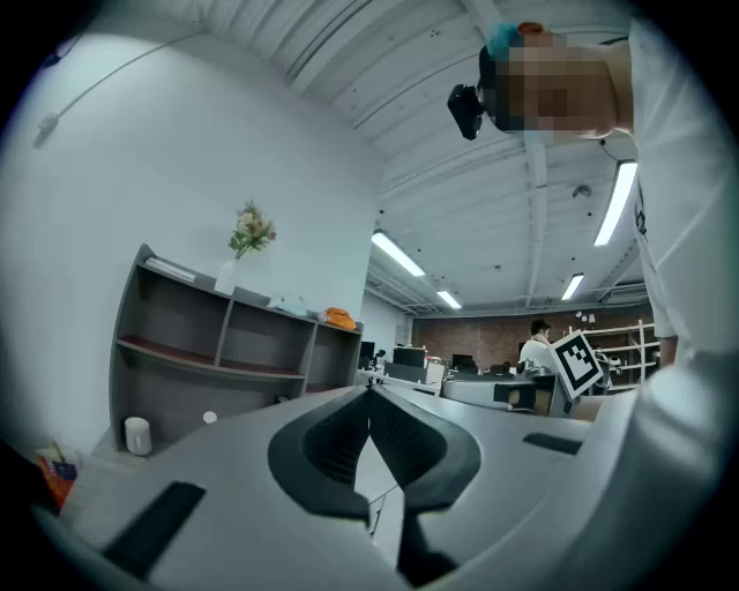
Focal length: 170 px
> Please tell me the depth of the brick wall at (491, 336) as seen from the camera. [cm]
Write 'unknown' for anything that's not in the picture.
395 cm
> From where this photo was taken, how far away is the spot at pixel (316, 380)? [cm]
77 cm
